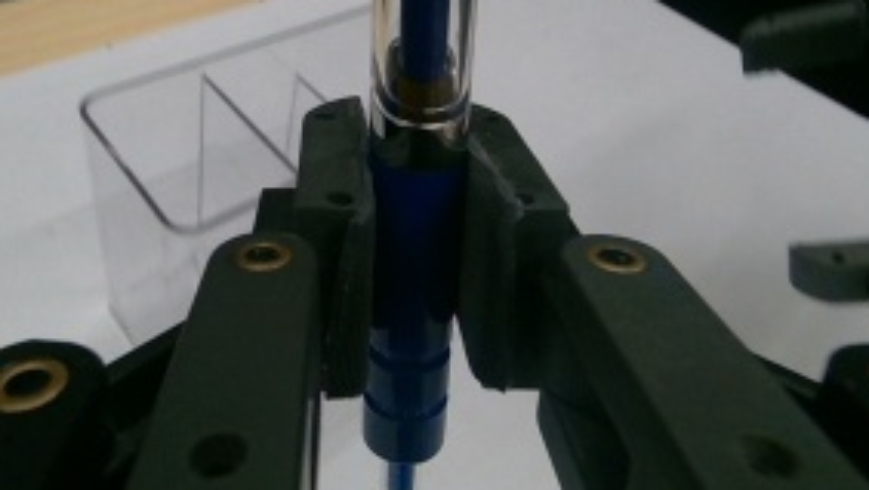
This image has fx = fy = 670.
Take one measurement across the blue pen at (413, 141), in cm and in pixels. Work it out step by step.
Physical size ≈ 1.3 cm
Edges: (374, 141), (463, 143)
Size in pixels = √((463 - 374)² + (143 - 141)²) = 89 px
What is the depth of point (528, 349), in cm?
8.4
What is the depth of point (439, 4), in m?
0.09
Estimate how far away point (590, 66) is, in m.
0.45
